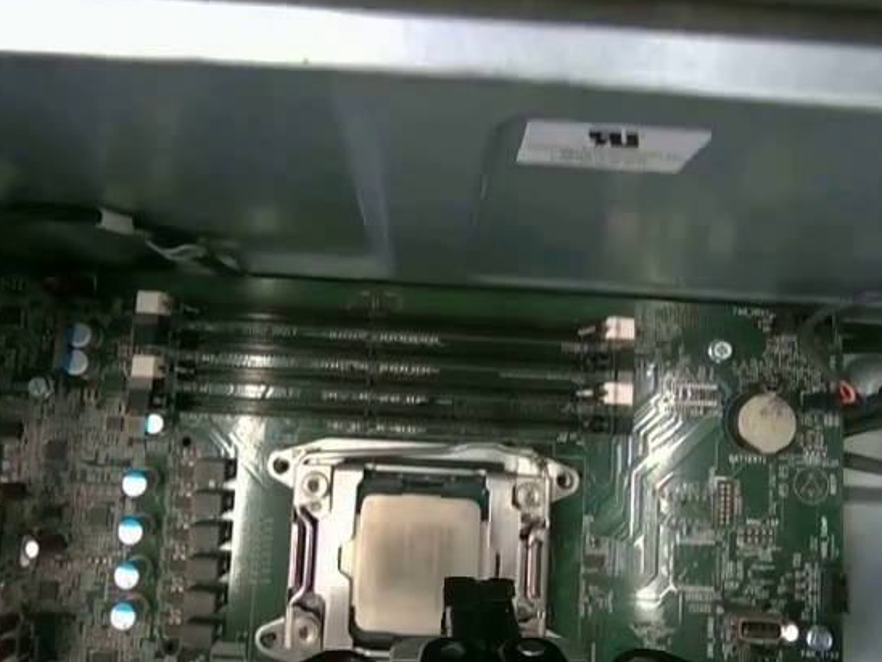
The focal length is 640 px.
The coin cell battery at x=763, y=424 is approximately 2 cm in width.
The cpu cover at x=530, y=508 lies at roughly 21 cm from the camera.
